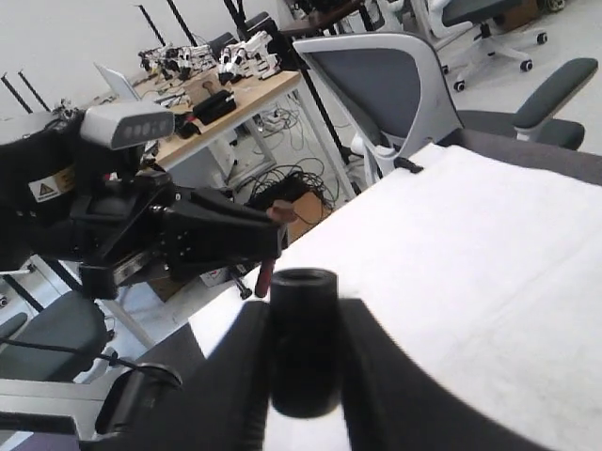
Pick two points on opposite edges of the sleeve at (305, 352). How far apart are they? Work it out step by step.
True span: about 3.5 cm
Opposite edges: (305, 268), (305, 418)
Span in pixels = 418 - 268 = 150 px
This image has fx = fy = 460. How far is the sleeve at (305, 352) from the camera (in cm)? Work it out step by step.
Depth = focal length * true span / span in pixels = 460 * 3.5 / 150 = 10.7 cm
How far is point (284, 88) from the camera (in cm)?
191.4
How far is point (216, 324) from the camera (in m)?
0.793
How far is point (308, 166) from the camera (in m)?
2.877
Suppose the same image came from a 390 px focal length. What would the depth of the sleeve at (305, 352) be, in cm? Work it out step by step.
Depth = focal length * true span / span in pixels = 390 * 3.5 / 150 = 9.1 cm
